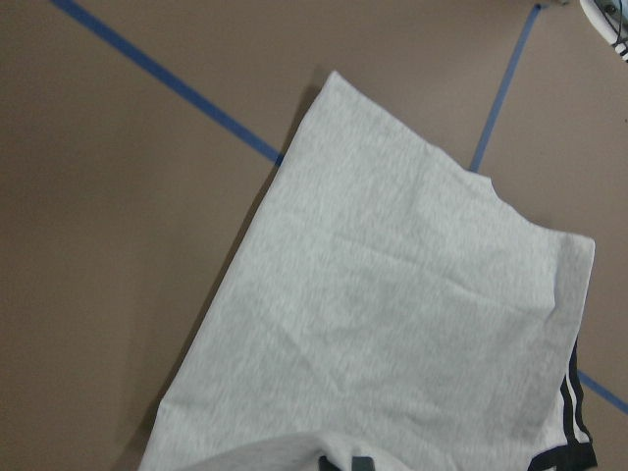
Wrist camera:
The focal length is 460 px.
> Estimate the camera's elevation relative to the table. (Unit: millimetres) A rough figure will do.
317
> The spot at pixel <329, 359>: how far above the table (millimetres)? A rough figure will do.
0
